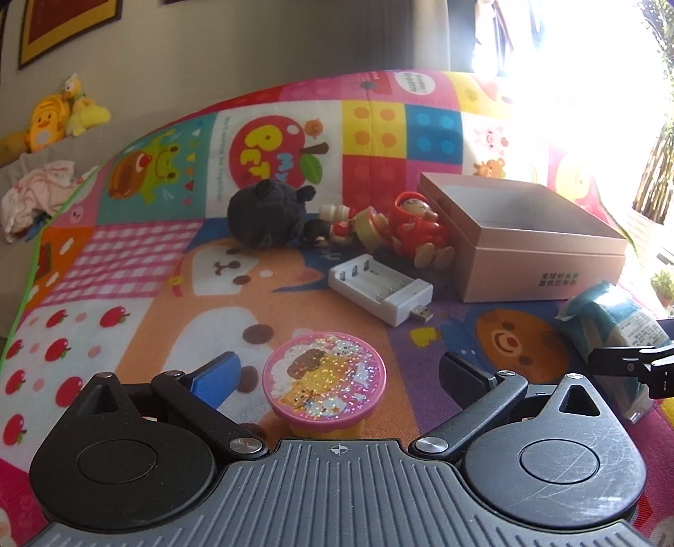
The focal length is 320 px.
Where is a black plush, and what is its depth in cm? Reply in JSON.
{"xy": [265, 213], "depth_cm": 30.2}
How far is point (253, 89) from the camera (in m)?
1.048
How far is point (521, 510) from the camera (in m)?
0.037
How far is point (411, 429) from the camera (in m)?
0.153
